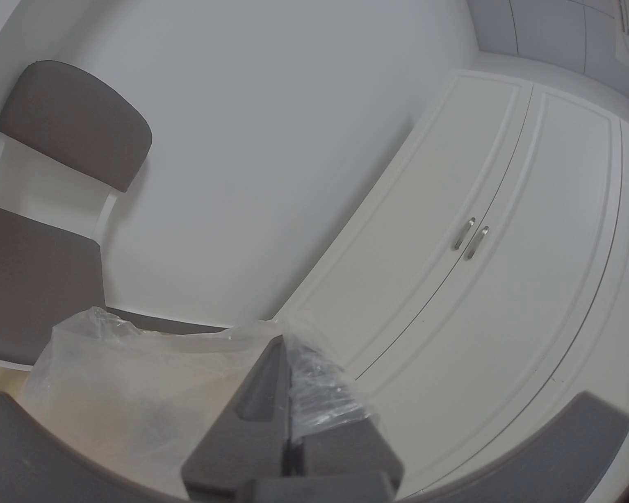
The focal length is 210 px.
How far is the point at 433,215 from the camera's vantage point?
2.043 feet

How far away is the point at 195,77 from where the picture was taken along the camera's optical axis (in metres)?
0.407

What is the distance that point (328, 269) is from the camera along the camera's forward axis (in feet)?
2.589

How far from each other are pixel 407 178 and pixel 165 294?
104.4 cm

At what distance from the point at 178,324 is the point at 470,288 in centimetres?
113.5

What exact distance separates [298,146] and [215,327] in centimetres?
95.2

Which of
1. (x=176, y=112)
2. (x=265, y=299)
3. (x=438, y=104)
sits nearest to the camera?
(x=176, y=112)

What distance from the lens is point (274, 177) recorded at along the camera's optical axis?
0.747 meters

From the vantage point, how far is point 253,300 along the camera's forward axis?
1069 millimetres

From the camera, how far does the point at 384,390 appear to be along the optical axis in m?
0.553

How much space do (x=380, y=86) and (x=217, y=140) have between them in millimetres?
765

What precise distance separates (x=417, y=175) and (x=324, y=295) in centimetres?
54.2

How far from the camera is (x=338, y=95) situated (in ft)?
2.276

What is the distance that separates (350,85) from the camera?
27.38 inches

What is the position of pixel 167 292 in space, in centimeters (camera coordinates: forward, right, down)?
(74.0, -59.2, 18.0)

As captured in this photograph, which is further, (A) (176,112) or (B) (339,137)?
(B) (339,137)

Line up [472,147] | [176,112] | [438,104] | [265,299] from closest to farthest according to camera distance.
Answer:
[176,112] < [472,147] < [438,104] < [265,299]

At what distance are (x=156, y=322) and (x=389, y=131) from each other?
1.460 m

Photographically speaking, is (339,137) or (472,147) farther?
(339,137)

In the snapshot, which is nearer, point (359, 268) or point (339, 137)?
point (359, 268)

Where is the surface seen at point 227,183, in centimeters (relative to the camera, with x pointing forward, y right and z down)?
(65.5, -29.3, -22.8)

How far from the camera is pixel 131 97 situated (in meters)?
0.337

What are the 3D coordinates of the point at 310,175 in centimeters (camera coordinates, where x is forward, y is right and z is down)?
(84.0, -1.3, -31.2)
